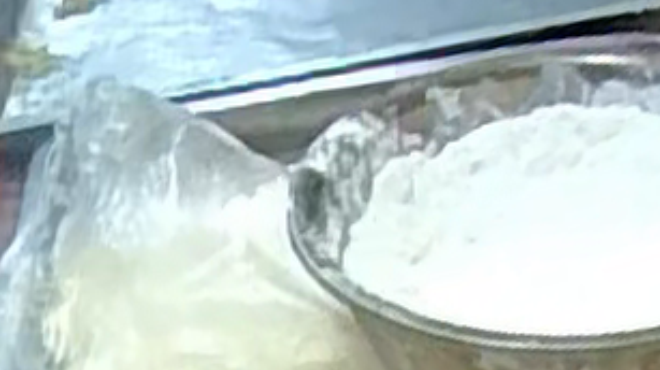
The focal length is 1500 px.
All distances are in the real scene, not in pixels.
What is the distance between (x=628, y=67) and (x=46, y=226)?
30.0cm

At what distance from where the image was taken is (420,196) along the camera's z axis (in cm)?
71.1

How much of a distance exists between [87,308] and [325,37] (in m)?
0.526

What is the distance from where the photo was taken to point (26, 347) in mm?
691

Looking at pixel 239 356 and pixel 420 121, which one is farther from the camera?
pixel 420 121

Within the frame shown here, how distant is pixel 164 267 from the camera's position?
0.680 meters

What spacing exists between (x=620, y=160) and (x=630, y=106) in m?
0.028

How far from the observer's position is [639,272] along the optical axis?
0.677 m

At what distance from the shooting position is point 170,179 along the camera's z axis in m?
0.723

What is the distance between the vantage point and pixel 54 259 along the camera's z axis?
0.717 metres

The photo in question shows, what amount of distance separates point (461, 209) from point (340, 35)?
48.3cm

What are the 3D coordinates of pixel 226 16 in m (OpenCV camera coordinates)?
(-0.078, -0.128, 1.136)

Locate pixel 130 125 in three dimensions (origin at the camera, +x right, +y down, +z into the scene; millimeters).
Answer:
(-106, -31, 796)

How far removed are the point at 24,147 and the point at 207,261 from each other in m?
0.253

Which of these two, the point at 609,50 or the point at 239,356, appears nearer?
the point at 239,356

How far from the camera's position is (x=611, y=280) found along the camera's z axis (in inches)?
27.02

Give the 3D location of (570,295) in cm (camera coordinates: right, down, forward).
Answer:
(11.1, 5.1, 69.1)

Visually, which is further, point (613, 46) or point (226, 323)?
point (613, 46)

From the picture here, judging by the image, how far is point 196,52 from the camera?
113.2cm

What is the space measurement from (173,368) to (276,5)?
54.6 cm

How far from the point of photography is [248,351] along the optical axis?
2.129 feet
